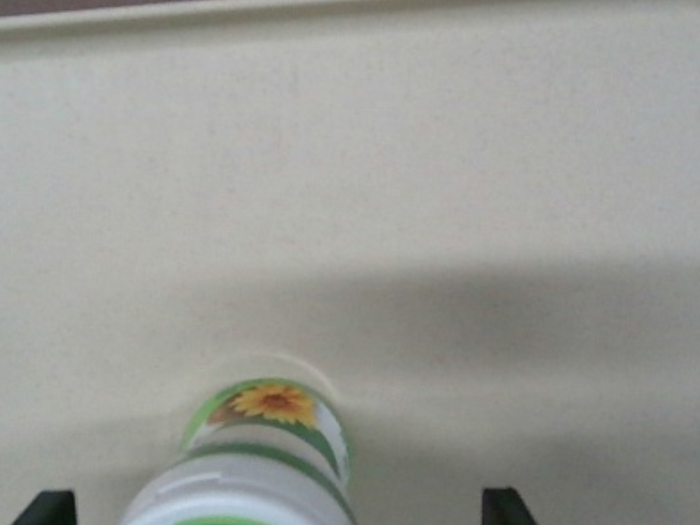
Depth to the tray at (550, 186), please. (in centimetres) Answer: About 20.5 centimetres
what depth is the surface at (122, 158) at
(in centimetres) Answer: About 20.2 centimetres
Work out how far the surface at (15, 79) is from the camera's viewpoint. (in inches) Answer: About 7.8 inches
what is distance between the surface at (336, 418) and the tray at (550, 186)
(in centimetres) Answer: About 9.4 centimetres
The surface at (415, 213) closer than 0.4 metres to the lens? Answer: Yes
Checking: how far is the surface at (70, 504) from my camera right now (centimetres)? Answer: About 13.5 centimetres
